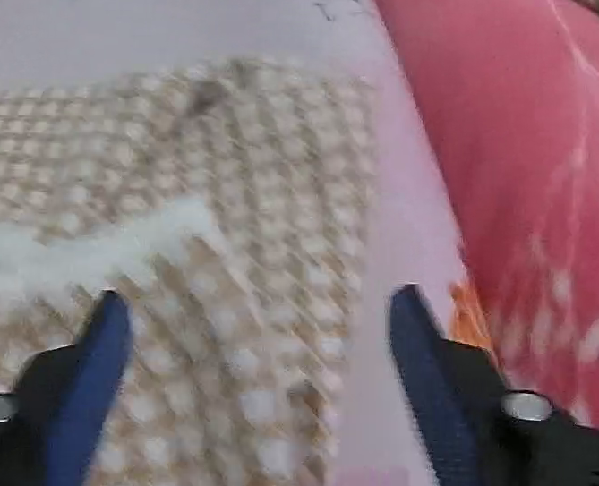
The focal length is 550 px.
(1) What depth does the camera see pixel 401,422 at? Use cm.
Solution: 16.4 centimeters.
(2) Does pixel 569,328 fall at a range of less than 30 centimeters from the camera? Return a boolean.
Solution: True
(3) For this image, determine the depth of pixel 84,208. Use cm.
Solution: 17.0 centimeters.
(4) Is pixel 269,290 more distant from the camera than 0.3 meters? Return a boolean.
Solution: False
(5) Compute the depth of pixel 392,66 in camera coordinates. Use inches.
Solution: 10.5 inches.
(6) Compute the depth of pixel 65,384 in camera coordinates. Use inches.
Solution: 3.1 inches.
